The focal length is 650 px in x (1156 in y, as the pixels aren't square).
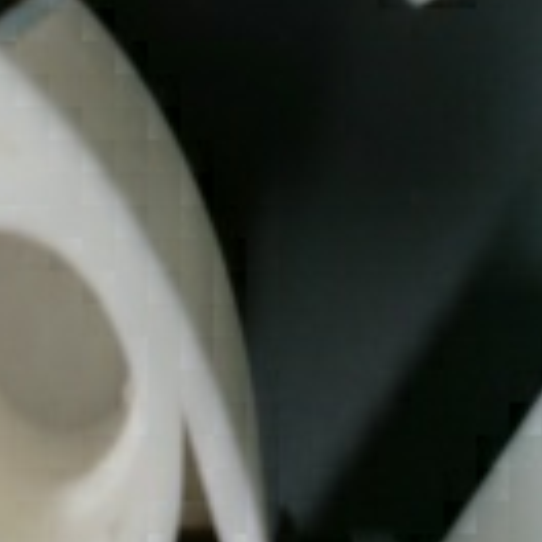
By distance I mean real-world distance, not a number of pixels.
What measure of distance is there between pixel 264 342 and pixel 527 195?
4.6cm

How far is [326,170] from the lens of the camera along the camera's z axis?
4.23 inches

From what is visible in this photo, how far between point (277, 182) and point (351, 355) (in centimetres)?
2.2

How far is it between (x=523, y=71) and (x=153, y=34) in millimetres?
59

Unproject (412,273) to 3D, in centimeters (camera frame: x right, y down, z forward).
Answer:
(2.4, 0.0, 11.3)

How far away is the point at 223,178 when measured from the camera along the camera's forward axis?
0.347 ft

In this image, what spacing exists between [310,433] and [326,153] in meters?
0.03

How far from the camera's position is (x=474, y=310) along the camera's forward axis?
0.377 feet

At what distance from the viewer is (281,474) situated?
0.384 feet

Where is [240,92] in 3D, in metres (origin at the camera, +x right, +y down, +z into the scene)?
(-0.005, -0.016, 0.103)

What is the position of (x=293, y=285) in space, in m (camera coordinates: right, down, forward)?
(0.004, 0.001, 0.111)

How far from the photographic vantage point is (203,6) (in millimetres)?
100

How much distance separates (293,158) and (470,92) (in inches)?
1.14

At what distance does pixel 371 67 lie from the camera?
0.345ft

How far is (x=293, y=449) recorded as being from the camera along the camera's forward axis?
4.59 inches

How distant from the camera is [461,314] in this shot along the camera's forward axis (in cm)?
11.5

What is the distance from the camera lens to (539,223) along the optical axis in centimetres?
11.3
